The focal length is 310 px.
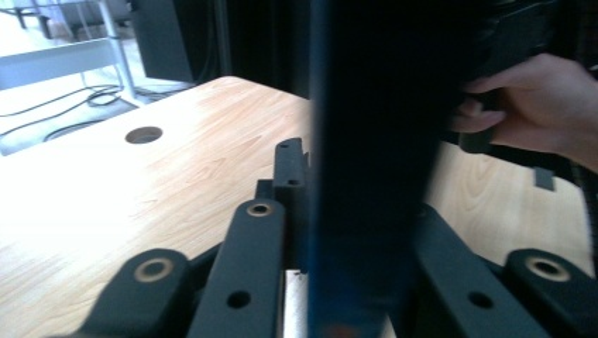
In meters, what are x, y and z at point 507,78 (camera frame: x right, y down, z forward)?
(0.125, -0.055, 0.182)

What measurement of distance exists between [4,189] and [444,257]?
44.3 centimetres

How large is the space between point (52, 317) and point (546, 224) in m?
0.445

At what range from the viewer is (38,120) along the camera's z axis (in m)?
1.694

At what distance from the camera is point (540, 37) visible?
0.565 feet

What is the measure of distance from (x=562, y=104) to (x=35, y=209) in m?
0.460

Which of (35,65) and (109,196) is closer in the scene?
(109,196)

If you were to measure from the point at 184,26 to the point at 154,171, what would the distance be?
148.9 centimetres

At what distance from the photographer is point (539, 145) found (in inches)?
8.75

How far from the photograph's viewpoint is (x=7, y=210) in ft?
1.005

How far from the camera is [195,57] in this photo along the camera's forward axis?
67.04 inches

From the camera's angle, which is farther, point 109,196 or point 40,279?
point 109,196

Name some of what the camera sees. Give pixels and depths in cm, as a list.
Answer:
- book (374, 141): 4.8 cm

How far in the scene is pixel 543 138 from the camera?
0.219m

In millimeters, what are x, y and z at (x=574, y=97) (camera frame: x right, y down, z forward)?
(176, -46, 194)

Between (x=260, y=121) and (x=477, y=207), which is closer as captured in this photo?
(x=477, y=207)

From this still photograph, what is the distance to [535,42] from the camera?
173 mm

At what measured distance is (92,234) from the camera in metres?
0.285
